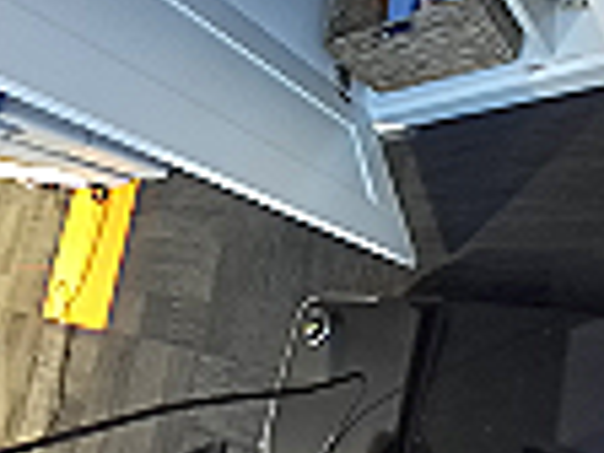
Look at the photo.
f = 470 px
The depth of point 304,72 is 93.6cm.
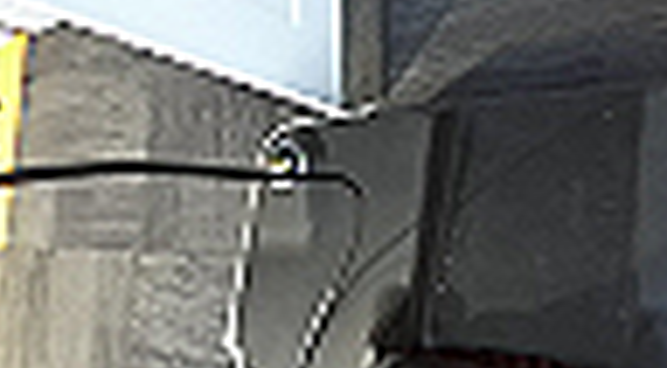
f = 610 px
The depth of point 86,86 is 145.5cm.
